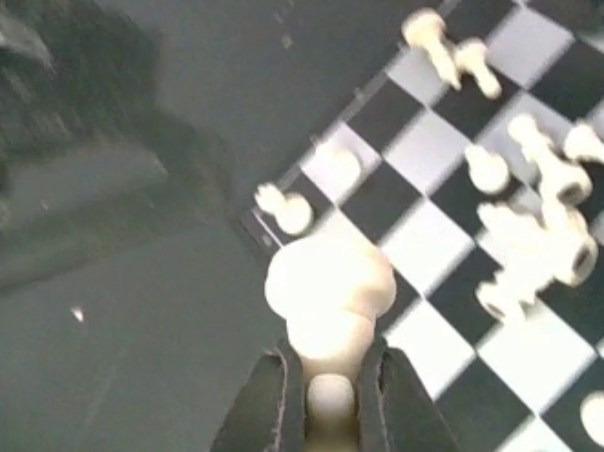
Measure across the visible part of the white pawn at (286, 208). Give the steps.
True size: about 2.8 cm
Edge pixels: (264, 184), (305, 228)
Apparent size = sqrt((305 - 264)^2 + (228 - 184)^2) = 60 px
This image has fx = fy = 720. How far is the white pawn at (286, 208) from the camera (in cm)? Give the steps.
Depth = focal length * true size / apparent size = 720 * 2.8 / 60 = 33.6 cm
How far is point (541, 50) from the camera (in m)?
0.316
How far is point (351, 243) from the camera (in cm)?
9.3
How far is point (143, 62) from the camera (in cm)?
9.9
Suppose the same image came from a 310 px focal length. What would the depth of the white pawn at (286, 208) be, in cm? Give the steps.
Depth = focal length * true size / apparent size = 310 * 2.8 / 60 = 14.5 cm
